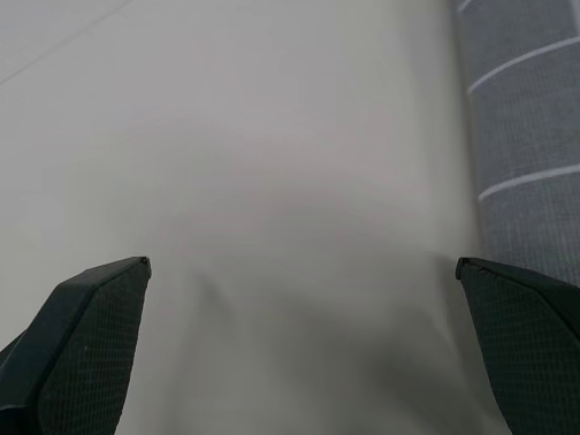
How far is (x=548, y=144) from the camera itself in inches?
4.36

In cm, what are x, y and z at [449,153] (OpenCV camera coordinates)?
(4.5, -1.8, 13.4)

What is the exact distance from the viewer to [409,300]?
11.6 cm

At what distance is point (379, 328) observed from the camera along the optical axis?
0.113 m

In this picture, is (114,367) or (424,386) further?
(424,386)

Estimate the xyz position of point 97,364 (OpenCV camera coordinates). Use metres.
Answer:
(-0.031, 0.023, 0.070)

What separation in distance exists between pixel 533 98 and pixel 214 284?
0.314 feet

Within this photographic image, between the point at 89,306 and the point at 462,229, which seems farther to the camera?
the point at 462,229

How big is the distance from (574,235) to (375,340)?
49 mm

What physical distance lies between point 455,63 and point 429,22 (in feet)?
0.086

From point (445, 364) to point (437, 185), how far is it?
0.049 meters

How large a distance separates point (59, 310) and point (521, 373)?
77mm

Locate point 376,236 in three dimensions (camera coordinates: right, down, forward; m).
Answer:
(0.023, 0.005, 0.125)

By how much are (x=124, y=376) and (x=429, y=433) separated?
63 mm

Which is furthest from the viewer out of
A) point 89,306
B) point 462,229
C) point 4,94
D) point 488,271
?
point 4,94

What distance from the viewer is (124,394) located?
0.084 meters

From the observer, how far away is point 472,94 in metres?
0.140

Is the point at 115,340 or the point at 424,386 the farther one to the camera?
the point at 424,386

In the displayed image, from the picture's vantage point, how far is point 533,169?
0.361ft

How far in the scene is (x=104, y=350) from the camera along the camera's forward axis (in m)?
0.073

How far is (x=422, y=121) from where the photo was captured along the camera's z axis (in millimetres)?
144

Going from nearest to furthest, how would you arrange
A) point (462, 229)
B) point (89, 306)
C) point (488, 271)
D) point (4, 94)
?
point (89, 306)
point (488, 271)
point (462, 229)
point (4, 94)

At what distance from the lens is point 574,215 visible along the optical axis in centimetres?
10.3
